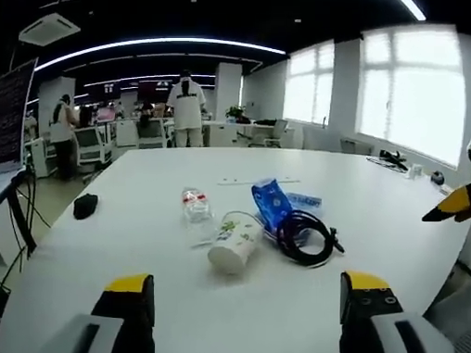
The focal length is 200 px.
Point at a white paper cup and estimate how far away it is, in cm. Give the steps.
Pixel: (239, 231)
Opposite edges: (218, 233), (253, 251)
Apparent size = sqrt((253 - 218)^2 + (251 - 233)^2) = 39 px
Physical size: about 5.5 cm
Depth = focal length * physical size / apparent size = 200 * 5.5 / 39 = 28.2 cm
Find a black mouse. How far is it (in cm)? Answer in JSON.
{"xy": [85, 205], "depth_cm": 34.8}
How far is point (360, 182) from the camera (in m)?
0.75
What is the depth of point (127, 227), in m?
0.34
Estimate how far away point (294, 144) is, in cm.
382.2
